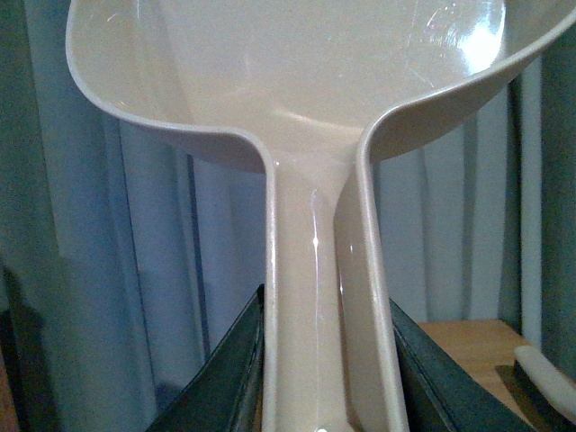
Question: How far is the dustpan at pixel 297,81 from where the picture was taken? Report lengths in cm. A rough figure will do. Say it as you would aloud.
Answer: Eighteen centimetres

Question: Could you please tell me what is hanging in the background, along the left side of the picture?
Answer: A blue-grey curtain

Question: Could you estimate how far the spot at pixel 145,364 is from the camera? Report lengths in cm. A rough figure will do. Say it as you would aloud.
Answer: Seventy-seven centimetres

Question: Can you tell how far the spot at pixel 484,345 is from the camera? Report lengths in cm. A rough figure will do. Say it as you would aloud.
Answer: Sixty-eight centimetres

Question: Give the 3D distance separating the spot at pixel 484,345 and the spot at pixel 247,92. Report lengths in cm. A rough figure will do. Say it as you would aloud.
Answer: Seventy centimetres

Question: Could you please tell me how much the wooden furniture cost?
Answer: Can't tell from the photo

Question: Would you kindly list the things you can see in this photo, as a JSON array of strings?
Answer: ["glossy cream object with a flared top and narrow stem", "black gripper fingers", "curtains", "wooden surface", "white and black object"]

